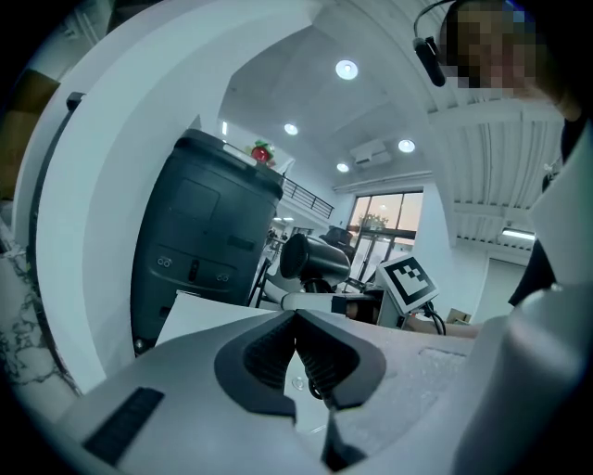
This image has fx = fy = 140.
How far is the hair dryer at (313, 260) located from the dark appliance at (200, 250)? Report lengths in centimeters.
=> 48.0 centimeters
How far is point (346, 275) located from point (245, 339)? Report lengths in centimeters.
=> 19.7 centimeters
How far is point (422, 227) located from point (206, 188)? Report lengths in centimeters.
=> 532.4 centimeters
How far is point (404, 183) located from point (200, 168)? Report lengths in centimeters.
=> 626.2 centimeters
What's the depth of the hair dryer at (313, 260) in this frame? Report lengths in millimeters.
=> 186 millimeters
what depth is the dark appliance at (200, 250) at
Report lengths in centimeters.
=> 46.8 centimeters
